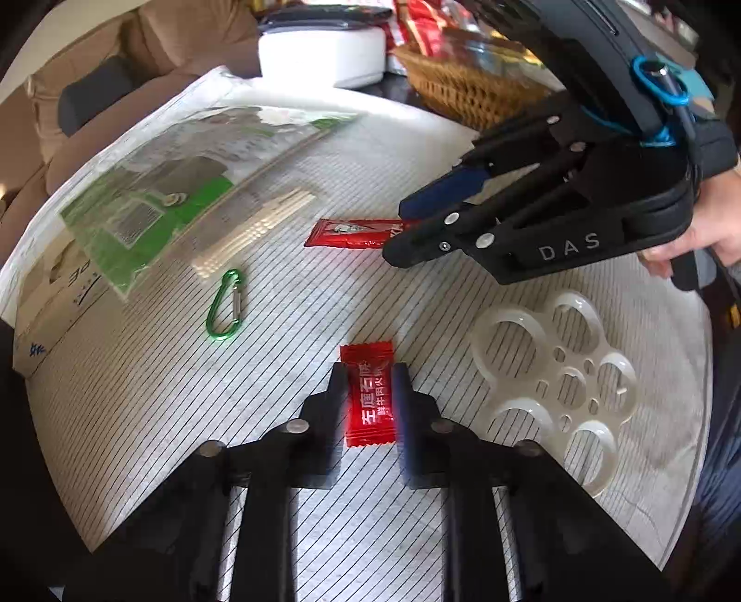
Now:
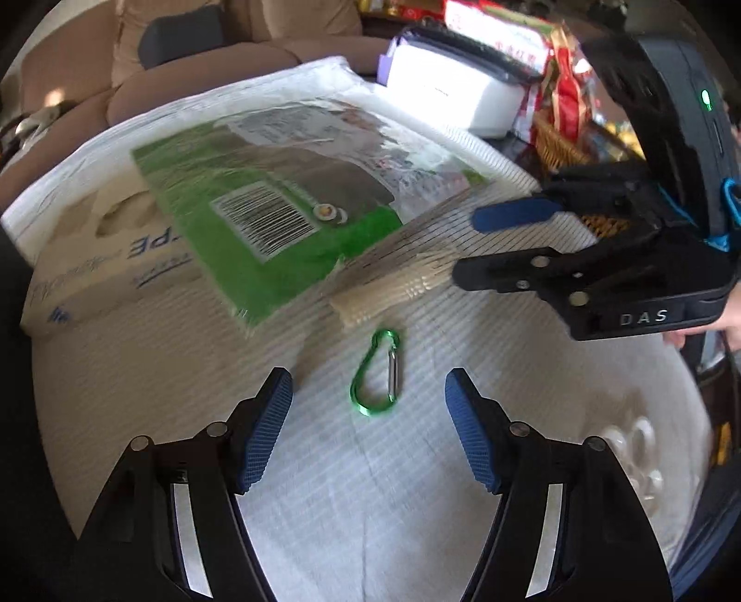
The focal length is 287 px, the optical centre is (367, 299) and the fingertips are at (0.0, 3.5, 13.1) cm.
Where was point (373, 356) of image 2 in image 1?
[223, 294]
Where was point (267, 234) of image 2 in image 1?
[131, 230]
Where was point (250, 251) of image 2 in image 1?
[122, 246]
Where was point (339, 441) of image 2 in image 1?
[201, 367]
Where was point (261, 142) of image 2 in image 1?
[145, 168]
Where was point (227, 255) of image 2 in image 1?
[111, 255]
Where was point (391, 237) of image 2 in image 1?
[227, 198]
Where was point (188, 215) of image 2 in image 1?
[93, 240]
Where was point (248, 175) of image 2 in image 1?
[126, 196]
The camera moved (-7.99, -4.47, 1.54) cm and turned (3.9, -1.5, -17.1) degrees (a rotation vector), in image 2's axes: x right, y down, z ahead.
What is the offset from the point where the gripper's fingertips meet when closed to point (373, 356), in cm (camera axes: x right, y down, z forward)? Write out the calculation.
In image 1: (223, 294)
Lens distortion: too large to triangulate
Depth by eye: about 13.9 cm
Right of the camera = (x - centre x) * depth / focal length = (373 - 367) * 13.9 / 287 = 0.3 cm
Down from the camera = (y - centre y) * depth / focal length = (356 - 299) * 13.9 / 287 = 2.8 cm
From the fingertips = (right, down, depth) - fingertips = (0.3, 2.8, 13.9) - (0.0, 3.5, 13.1) = (0.3, -0.7, 0.8) cm
Between the fingers? maybe
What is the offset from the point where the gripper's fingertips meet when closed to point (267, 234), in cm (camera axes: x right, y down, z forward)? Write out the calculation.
In image 1: (131, 230)
Lens distortion: too large to triangulate
Depth by eye: about 12.2 cm
Right of the camera: about -4.6 cm
Down from the camera: about -3.0 cm
From the fingertips = (right, down, depth) - fingertips = (-4.6, -3.0, 12.2) - (0.0, 3.5, 13.1) = (-4.6, -6.5, -0.9) cm
Between the fingers? no
